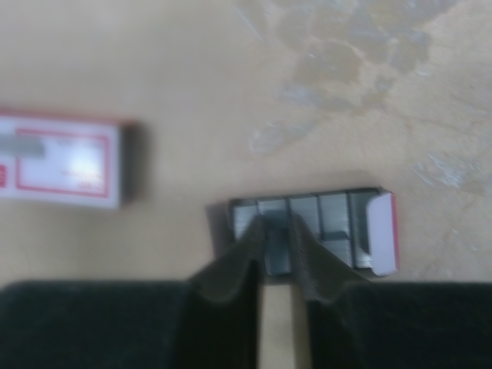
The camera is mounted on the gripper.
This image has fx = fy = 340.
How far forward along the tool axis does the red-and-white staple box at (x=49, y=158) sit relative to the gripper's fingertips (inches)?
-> 0.8 inches
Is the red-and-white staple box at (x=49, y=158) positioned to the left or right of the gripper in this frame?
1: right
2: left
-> 2
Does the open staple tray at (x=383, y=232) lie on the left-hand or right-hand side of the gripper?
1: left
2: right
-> 2
